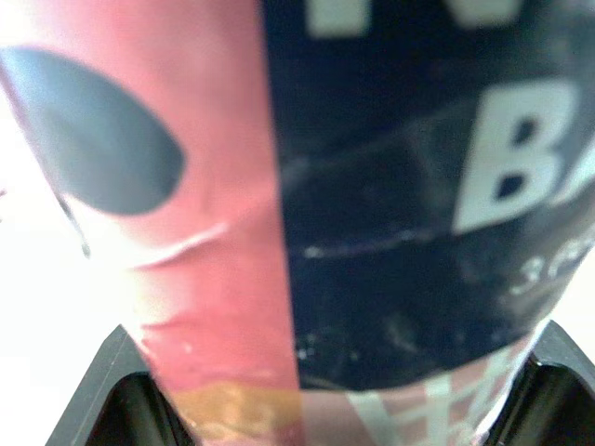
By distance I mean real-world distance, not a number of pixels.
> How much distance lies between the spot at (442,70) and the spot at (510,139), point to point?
It comes to 1.4 cm.
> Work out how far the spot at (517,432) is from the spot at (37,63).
That's roughly 9.5 cm.
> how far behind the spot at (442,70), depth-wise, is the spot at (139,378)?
Depth difference is 2.1 cm.
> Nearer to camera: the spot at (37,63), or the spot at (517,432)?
the spot at (37,63)
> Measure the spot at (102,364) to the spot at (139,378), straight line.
Somewhere around 0.7 cm.
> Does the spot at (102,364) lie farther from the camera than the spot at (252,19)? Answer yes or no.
yes
